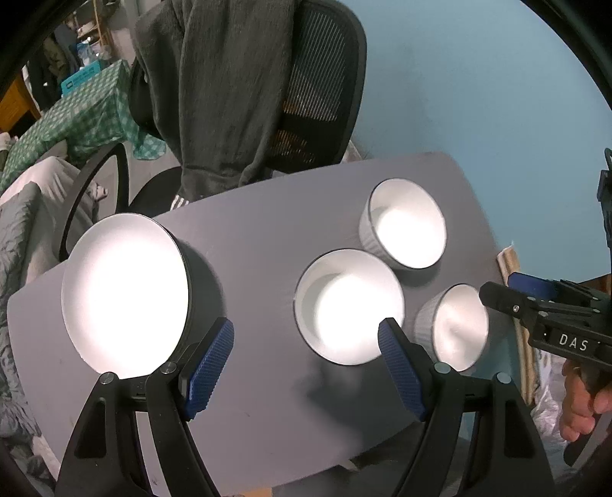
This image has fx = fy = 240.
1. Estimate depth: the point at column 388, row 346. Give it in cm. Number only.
9.8
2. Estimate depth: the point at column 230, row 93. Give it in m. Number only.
0.300
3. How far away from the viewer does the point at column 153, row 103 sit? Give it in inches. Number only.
11.7
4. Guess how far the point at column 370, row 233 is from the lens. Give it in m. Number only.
0.236
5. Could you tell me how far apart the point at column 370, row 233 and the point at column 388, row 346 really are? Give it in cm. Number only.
15.6
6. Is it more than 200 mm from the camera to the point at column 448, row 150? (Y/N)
Y
